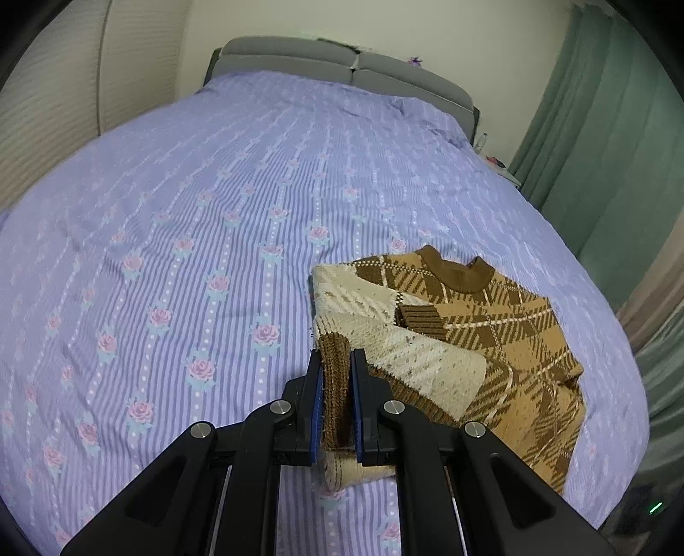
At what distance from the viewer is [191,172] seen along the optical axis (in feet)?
1.133

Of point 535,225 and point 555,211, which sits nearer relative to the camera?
point 535,225

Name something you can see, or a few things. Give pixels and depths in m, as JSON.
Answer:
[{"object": "grey headboard", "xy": [342, 64], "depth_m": 1.181}, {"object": "purple flowered bedspread", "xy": [213, 239], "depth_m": 0.262}]

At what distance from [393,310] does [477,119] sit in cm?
196.2

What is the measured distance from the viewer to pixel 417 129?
0.934m

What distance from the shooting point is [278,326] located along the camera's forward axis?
8.64 inches

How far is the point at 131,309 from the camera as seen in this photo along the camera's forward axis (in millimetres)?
188

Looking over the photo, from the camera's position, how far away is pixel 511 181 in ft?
5.409

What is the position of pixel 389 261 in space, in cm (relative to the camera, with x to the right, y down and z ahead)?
(5.7, -3.3, 29.1)

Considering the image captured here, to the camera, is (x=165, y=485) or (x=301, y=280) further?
(x=301, y=280)

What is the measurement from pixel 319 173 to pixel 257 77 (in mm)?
1186

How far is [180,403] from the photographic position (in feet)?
0.525

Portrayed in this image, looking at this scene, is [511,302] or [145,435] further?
[511,302]

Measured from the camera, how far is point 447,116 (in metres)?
1.027

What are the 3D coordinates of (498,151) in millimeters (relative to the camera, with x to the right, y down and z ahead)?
(1377, -1203, 1736)

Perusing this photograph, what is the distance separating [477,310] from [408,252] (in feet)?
0.365

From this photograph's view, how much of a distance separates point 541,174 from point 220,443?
220.0cm

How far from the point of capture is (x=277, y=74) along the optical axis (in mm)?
1081
